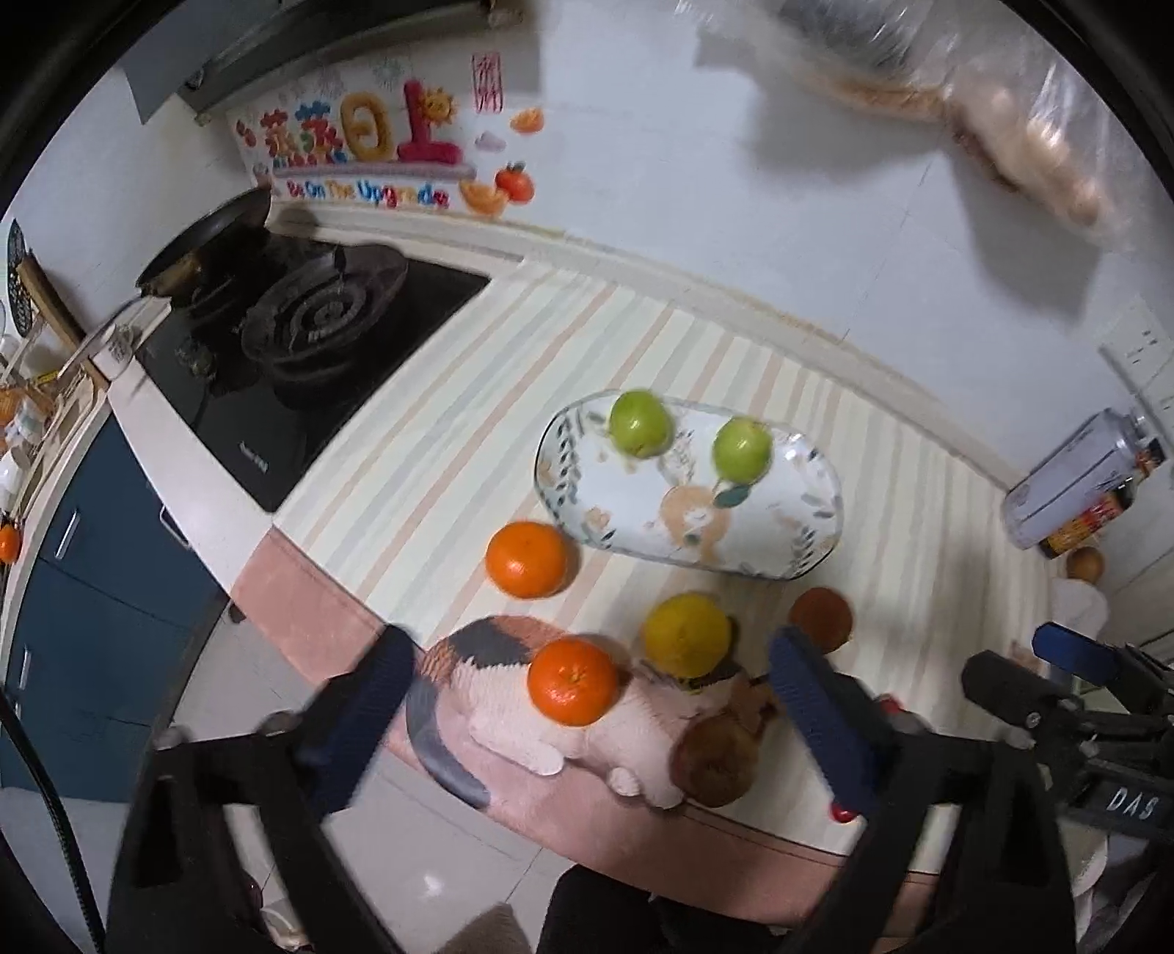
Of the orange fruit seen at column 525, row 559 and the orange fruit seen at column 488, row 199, the orange fruit seen at column 488, row 199 is taller.
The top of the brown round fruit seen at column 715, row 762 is 5.5 centimetres above the countertop.
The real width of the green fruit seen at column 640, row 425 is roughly 5.1 centimetres.
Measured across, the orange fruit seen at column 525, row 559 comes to 6.1 centimetres.
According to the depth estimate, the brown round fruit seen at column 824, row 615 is 30.1 centimetres from the camera.
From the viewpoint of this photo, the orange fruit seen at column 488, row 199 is 50.0 centimetres away.
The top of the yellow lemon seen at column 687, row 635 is 5.5 centimetres above the countertop.
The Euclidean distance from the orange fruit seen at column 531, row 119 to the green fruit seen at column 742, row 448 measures 42.9 centimetres.
